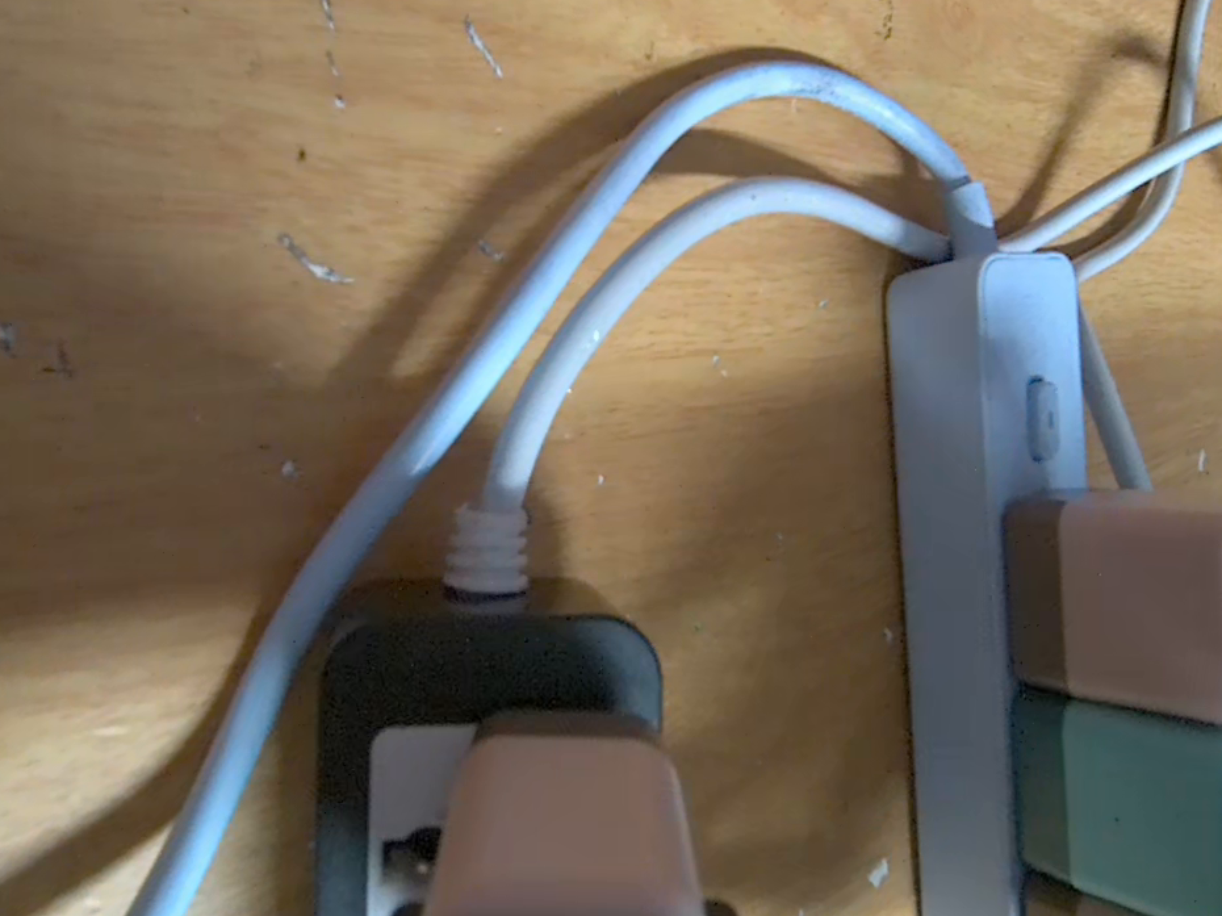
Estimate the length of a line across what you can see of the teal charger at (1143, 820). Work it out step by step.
Actual size ≈ 4.1 cm
Endpoints: (1133, 910), (1157, 715)
Size in the image = √((1157 - 1133)² + (910 - 715)²) = 196 px
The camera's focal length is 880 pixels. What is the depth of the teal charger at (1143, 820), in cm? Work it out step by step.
Distance = focal length · actual size / size in the image = 880 · 4.1 / 196 = 18.4 cm
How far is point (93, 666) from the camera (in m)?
0.13
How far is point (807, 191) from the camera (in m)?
0.20
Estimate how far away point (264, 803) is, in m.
0.14
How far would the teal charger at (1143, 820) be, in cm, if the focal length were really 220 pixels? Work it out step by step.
Distance = focal length · actual size / size in the image = 220 · 4.1 / 196 = 4.6 cm
